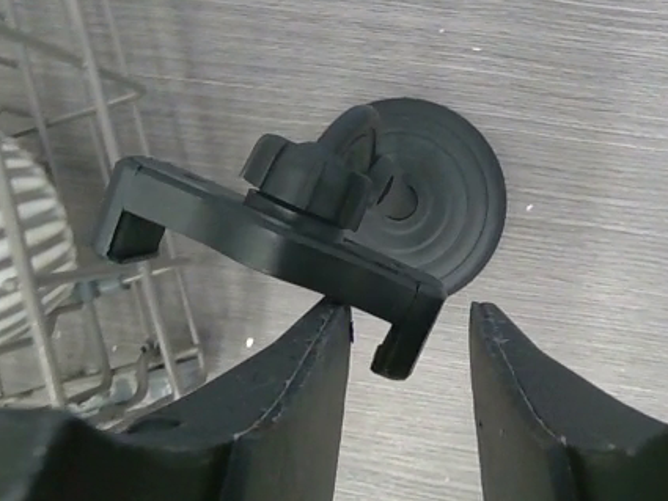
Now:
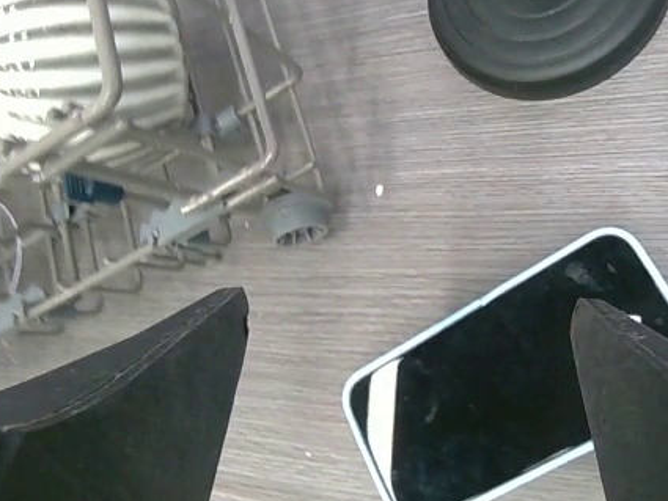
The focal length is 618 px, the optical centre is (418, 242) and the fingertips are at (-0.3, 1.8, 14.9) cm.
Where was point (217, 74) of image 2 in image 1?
[84, 187]
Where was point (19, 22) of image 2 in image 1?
out of view
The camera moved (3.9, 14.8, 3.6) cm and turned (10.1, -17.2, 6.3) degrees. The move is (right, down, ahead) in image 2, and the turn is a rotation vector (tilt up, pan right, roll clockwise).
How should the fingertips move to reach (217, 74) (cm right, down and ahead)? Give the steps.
In image 1: (84, 187)
Lens distortion: small
With the camera's turn undone = (84, 187) rotated by (-10.1, 17.2, -6.3) degrees = (297, 321)
Parallax in y = 321 − 74 = 247 px
Pixels from centre = 321 − 242 = 79 px
Depth = (focal length × move down − pixels from centre × move ahead) ÷ parallax = (618 × 14.8 − 79 × 3.6) ÷ 247 = (9146.4 − 284.4) ÷ 247 = 8862 ÷ 247 = 35.9 cm
Right of the camera ≈ -11.8 cm
Down from the camera ≈ -9.9 cm
From the fingertips = (right, down, depth) − fingertips = (-11.8, -9.9, 35.9) − (-0.3, 1.8, 14.9) = (-11.5, -11.7, 21.0) cm
Would closing now pinch that exact spot? no
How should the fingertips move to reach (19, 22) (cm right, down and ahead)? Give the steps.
In image 1: out of view, so can't triangulate
Estimated depth ≈ 21.7 cm
Right of the camera ≈ -14.2 cm
Down from the camera ≈ -7.8 cm
From the fingertips = (right, down, depth) − fingertips = (-14.2, -7.8, 21.7) − (-0.3, 1.8, 14.9) = (-13.9, -9.6, 6.8) cm
Would closing now pinch that exact spot? no
